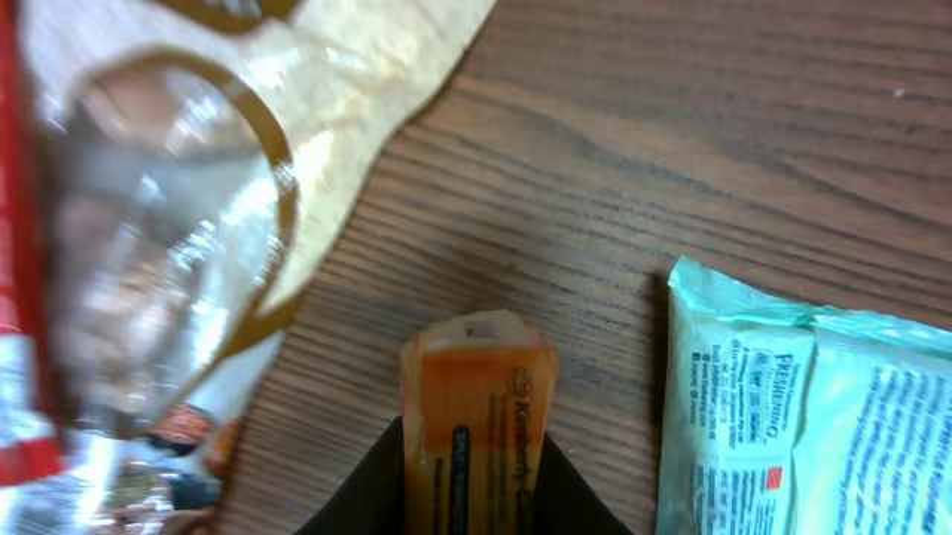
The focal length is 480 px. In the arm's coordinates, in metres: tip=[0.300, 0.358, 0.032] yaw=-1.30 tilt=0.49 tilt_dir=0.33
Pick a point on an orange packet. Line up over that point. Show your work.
Orange packet: pixel (478, 363)
Spot straight below the gripper: (471, 442)
Error right in the image ≈ 0.002 m
Error up in the image ≈ 0.019 m
Image right, in the arm's axes = (cos(yaw), sin(yaw)) = (cos(-1.30), sin(-1.30)) = (0.267, -0.964)
Image up, in the arm's axes = (-sin(yaw), cos(yaw)) = (0.964, 0.267)
Move = error right · image right + error up · image up = 0.002 · (0.267, -0.964) + 0.019 · (0.964, 0.267) = (0.019, 0.003) m
Target = tip + move = (0.300, 0.358) + (0.019, 0.003) = (0.319, 0.361) m
Length of the move = √(0.019² + 0.003²) = 0.019 m
Lined up before moving (within 0.02 m)? 0.019 < 0.02, so yes
